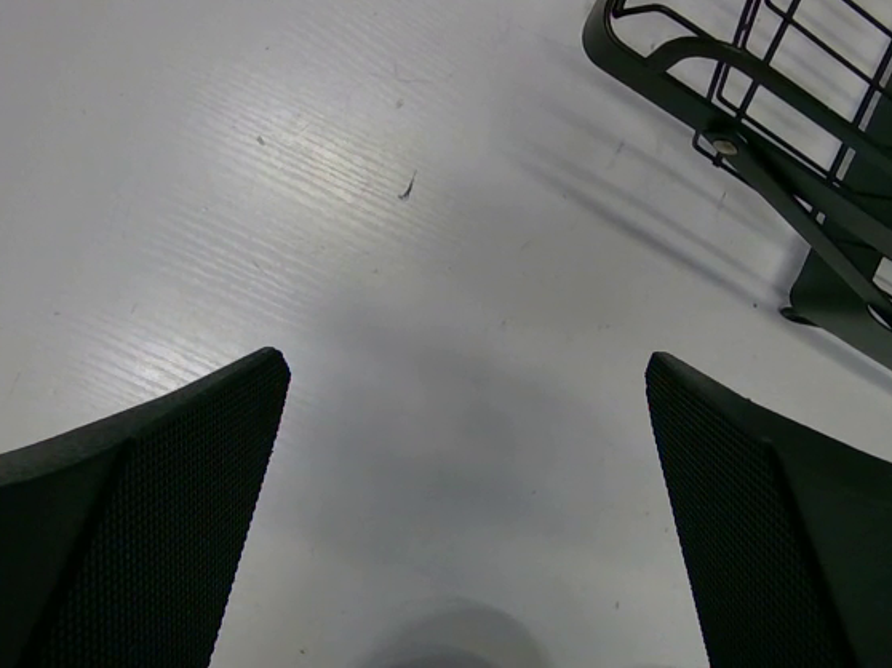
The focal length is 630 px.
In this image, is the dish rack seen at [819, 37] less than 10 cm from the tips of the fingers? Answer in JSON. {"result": false}
